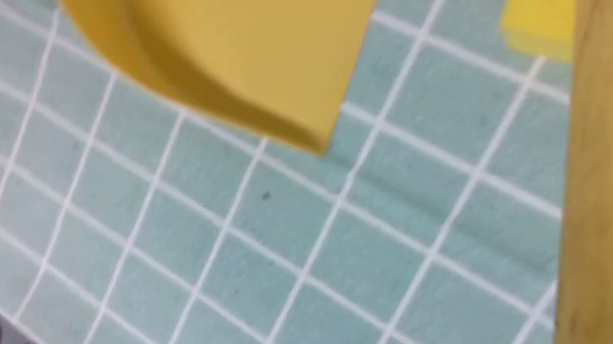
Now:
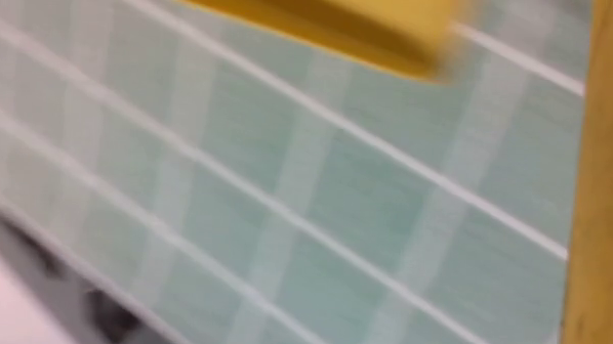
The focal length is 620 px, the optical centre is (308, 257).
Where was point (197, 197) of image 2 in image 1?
[131, 283]
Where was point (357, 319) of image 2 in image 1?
out of view
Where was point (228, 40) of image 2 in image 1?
[162, 178]
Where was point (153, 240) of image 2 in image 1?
[93, 316]
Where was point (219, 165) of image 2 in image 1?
[149, 260]
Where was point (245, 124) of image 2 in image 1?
[170, 232]
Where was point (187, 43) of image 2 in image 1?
[134, 179]
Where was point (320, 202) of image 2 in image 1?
[217, 285]
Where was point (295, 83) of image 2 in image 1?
[205, 206]
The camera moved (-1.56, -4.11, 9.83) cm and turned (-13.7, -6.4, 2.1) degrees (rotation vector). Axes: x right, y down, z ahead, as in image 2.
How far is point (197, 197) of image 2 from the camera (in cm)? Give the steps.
In image 1: (131, 283)
Lens distortion: small
With the camera's turn undone = (131, 283) rotated by (13.7, 6.4, -2.1) degrees = (200, 139)
Parallax in y = 139 - 197 = -58 px
Pixels from centre = 139 - 257 = -118 px
Depth = (focal length * move down - pixels from centre * move ahead) / parallax = (620 * (-4.11) - (-118) * 9.83) / (-58) = (-2548.2 - (-1159.94)) / (-58) = -1388.26 / (-58) = 23.9 cm
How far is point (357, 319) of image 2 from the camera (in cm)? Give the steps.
In image 1: out of view, so can't triangulate
Depth ≈ 22.1 cm
